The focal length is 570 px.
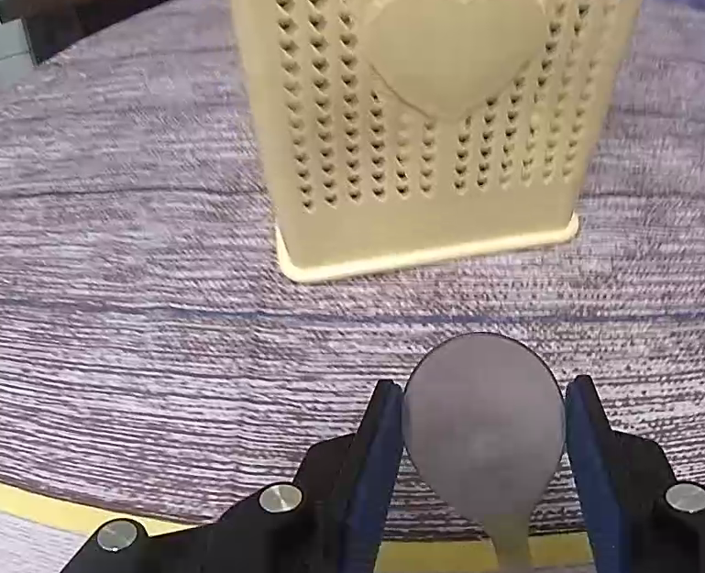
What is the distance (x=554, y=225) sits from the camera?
23.3 centimetres

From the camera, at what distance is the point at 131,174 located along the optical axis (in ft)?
0.957

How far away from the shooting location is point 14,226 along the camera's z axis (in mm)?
275

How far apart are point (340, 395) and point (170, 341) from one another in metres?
0.074

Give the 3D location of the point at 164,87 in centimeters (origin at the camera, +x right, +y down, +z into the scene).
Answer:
(-13.6, -13.2, 35.9)

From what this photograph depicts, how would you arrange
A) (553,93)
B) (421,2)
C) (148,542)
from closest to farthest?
(148,542)
(421,2)
(553,93)

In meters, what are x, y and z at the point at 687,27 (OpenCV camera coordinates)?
(0.285, -0.231, 0.393)

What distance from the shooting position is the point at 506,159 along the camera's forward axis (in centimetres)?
20.1

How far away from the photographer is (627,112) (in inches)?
11.98

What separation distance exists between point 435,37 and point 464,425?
0.113 m

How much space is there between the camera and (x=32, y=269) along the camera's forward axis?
253 millimetres

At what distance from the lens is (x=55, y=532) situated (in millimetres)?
168

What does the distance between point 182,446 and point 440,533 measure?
0.304 feet

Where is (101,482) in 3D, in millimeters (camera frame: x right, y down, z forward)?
(-94, 70, 180)

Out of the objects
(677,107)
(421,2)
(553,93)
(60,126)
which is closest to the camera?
(421,2)

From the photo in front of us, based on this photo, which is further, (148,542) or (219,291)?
(219,291)

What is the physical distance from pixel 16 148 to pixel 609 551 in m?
0.393

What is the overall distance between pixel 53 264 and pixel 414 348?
0.183 metres

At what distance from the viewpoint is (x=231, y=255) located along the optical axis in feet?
0.813

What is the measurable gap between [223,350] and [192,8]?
1.254 feet

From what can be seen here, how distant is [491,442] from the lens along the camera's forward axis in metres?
0.112

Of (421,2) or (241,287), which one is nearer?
(421,2)

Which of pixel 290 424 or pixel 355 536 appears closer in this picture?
pixel 355 536
